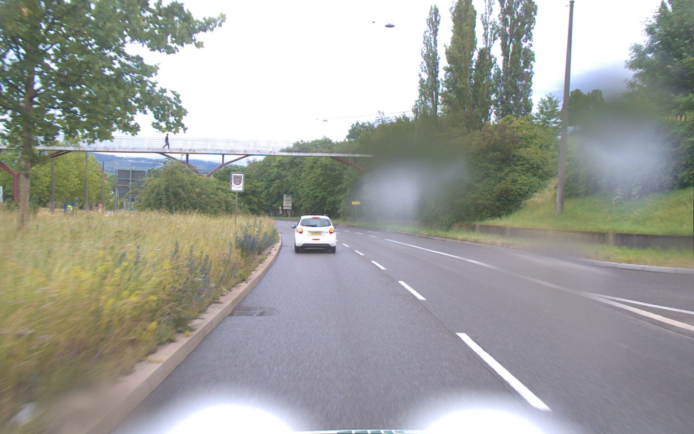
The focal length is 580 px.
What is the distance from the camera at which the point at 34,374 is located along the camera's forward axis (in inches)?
166

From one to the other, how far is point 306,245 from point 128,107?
11170 millimetres

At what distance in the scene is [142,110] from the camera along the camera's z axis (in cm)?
1337

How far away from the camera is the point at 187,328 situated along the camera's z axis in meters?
6.94

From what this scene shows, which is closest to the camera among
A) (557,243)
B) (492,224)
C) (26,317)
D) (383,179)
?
(26,317)

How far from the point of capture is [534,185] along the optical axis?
36679mm

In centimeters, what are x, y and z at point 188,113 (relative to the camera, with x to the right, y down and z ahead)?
(-368, -212, 1303)

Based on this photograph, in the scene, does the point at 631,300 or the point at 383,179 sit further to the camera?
the point at 383,179

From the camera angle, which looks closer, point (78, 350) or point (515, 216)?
point (78, 350)

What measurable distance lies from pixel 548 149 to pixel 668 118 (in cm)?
1731

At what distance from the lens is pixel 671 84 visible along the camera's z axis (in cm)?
2842

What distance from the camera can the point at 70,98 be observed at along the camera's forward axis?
13.1 metres

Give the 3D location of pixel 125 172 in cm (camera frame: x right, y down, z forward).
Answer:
(-1902, -329, 4894)

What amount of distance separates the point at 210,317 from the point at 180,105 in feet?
20.7

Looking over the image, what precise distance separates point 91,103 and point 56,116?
860 mm

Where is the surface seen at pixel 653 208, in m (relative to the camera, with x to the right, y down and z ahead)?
(12.09, -0.20, 23.42)

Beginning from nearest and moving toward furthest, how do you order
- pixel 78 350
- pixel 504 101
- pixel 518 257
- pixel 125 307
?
pixel 78 350 < pixel 125 307 < pixel 518 257 < pixel 504 101

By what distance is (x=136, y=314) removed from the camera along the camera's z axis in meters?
6.22

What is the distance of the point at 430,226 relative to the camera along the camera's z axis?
154ft

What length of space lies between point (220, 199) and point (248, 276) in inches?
973

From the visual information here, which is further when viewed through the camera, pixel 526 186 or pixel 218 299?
pixel 526 186

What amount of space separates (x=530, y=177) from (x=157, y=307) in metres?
34.1

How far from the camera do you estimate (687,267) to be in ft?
54.3
